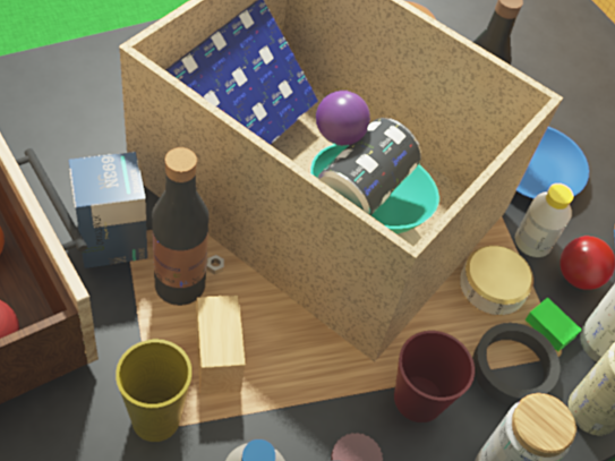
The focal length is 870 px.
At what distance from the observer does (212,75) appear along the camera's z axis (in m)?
1.064

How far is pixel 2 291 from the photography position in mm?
988

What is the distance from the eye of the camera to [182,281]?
0.985 m

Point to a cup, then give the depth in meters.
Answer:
(432, 375), 0.998 meters

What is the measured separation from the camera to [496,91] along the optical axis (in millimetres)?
1036

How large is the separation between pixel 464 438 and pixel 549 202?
0.306 metres

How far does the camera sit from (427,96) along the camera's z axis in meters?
1.117

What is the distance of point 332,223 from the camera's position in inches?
35.21

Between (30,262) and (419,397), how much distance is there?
1.495 ft

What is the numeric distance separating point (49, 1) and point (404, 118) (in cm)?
148.7

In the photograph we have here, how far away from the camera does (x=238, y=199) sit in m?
0.989

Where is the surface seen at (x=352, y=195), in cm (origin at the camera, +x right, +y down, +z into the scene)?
(5.0, -3.9, 95.8)

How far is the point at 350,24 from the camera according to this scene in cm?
112.7

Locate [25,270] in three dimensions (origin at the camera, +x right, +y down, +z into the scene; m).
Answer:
(-0.322, 0.045, 1.007)
